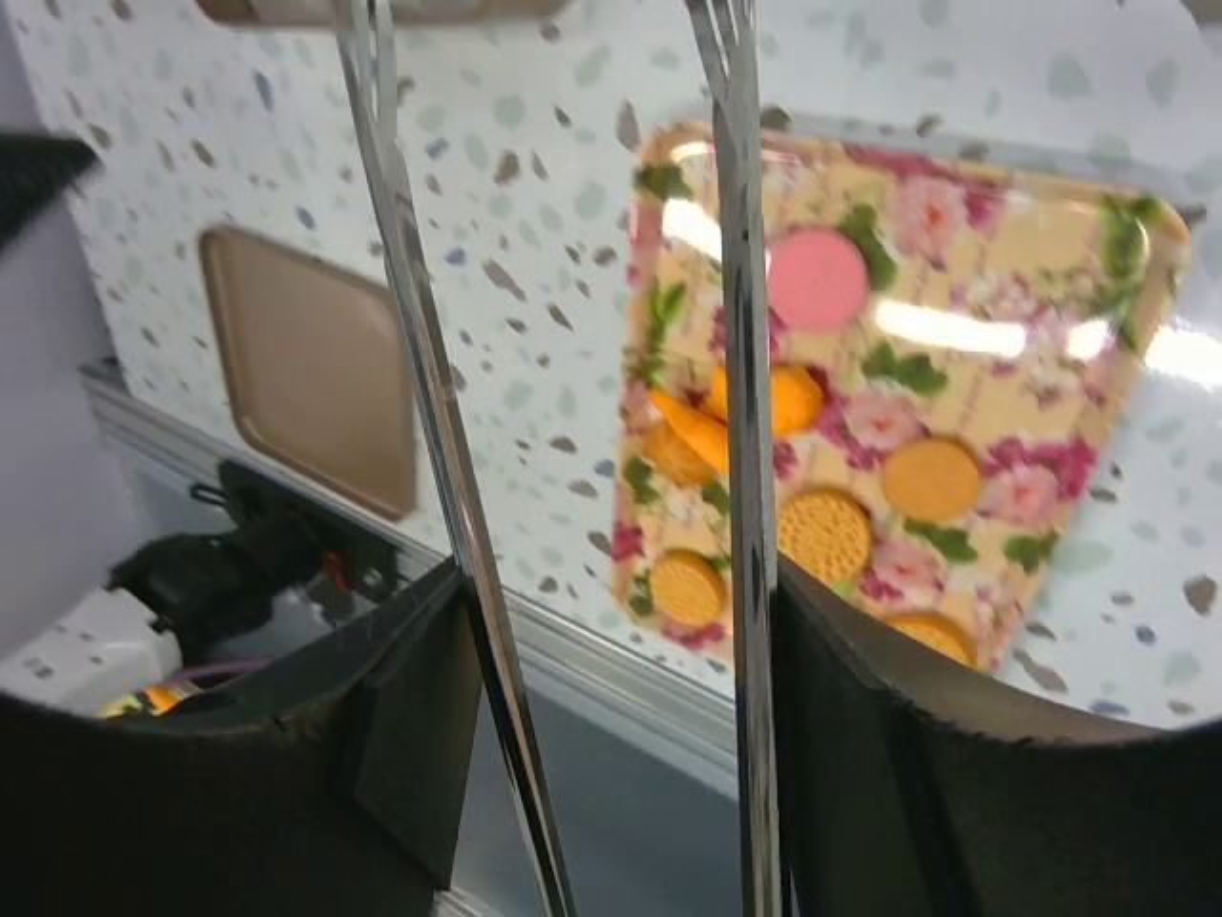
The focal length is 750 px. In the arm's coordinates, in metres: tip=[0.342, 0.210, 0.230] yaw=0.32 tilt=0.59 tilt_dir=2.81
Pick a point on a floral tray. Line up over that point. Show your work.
Floral tray: at (1024, 287)
Going straight down, the gripper lands at: (619, 560)
Error right in the image ≈ 0.060 m
Error up in the image ≈ 0.005 m
Image right, in the arm's axes = (cos(yaw), sin(yaw)) = (cos(0.32), sin(0.32)) = (0.949, 0.315)
Image up, in the arm's axes = (-sin(yaw), cos(yaw)) = (-0.315, 0.949)
Move = error right * image right + error up * image up = 0.060 * (0.949, 0.315) + 0.005 * (-0.315, 0.949) = (0.055, 0.024) m
Target = tip + move = (0.342, 0.210) + (0.055, 0.024) = (0.397, 0.234) m
Distance to move = sqrt(0.055^2 + 0.024^2) = 0.060 m
Lined up already (within 0.02 m)? 0.060 >= 0.02, so no
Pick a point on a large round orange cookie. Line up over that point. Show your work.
Large round orange cookie: at (930, 476)
Going straight down, the gripper lands at: (619, 560)
Error right in the image ≈ 0.042 m
Error up in the image ≈ -0.082 m, ignoring height (the point only appears above the landing spot because of the viewpoint)
Image right, in the arm's axes = (cos(yaw), sin(yaw)) = (cos(0.32), sin(0.32)) = (0.949, 0.315)
Image up, in the arm's axes = (-sin(yaw), cos(yaw)) = (-0.315, 0.949)
Move = error right * image right + error up * image up = 0.042 * (0.949, 0.315) + (-0.082) * (-0.315, 0.949) = (0.066, -0.065) m
Target = tip + move = (0.342, 0.210) + (0.066, -0.065) = (0.408, 0.145) m
Distance to move = sqrt(0.066^2 + (-0.065)^2) = 0.093 m
Lined up already (within 0.02 m)? 0.093 >= 0.02, so no
